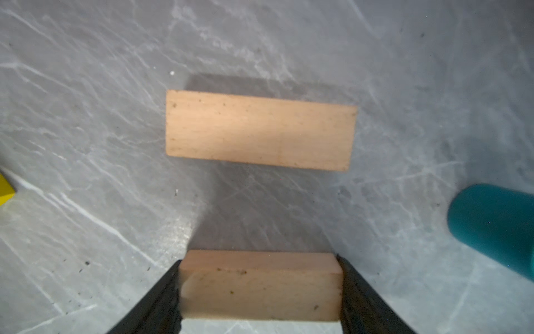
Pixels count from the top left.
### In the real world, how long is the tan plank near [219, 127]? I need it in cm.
7.4

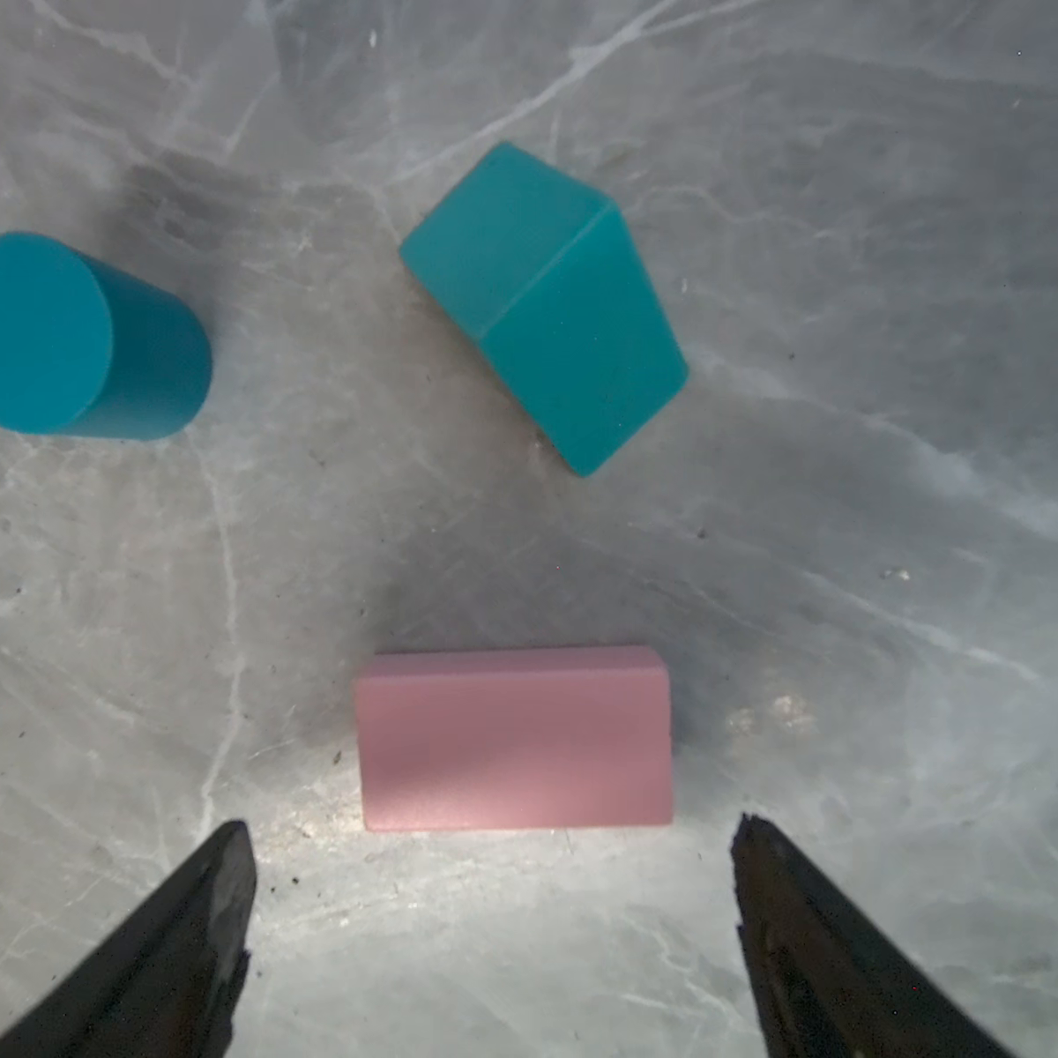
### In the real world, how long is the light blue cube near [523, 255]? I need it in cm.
5.7

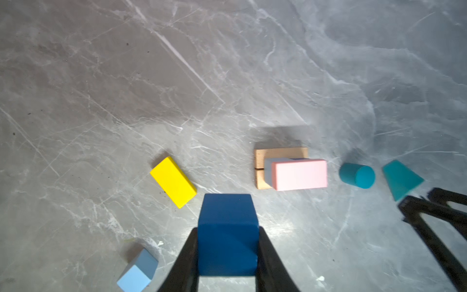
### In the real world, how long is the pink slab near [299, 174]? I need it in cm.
6.4

